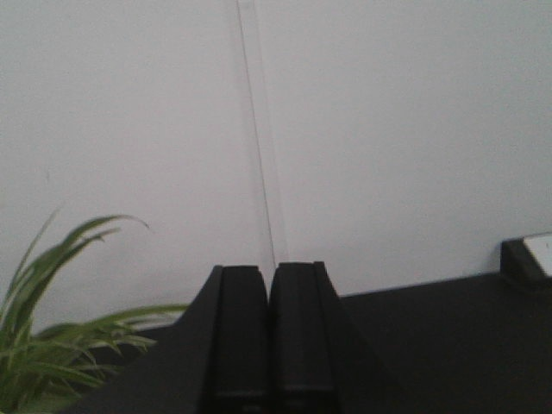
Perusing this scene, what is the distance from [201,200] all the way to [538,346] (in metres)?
0.584

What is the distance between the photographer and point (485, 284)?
32.56 inches

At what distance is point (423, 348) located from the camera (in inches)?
26.85

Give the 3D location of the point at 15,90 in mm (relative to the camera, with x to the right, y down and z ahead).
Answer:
(-397, -157, 681)

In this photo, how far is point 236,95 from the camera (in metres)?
0.720

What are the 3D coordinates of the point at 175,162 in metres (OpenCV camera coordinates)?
(-0.157, -0.047, 0.738)

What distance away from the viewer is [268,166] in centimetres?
75.8

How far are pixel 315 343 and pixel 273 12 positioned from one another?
2.254 feet

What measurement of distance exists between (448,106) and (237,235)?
0.444 meters

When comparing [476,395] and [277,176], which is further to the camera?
[277,176]

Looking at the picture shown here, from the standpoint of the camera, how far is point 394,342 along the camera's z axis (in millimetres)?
699

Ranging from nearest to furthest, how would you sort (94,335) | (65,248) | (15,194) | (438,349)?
1. (94,335)
2. (65,248)
3. (438,349)
4. (15,194)

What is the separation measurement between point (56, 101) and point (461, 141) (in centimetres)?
70.5

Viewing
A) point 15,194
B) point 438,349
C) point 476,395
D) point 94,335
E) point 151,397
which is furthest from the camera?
point 15,194

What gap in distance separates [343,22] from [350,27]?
0.54 inches

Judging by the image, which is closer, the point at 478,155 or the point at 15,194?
the point at 15,194

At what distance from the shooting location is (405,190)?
80.0 centimetres

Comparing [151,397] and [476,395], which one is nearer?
[151,397]

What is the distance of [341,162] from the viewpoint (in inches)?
30.38

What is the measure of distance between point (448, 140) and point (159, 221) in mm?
546

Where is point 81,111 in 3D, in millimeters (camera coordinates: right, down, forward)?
(-301, -128, 700)

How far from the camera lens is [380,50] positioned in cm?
72.7

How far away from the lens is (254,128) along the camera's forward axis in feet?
2.418
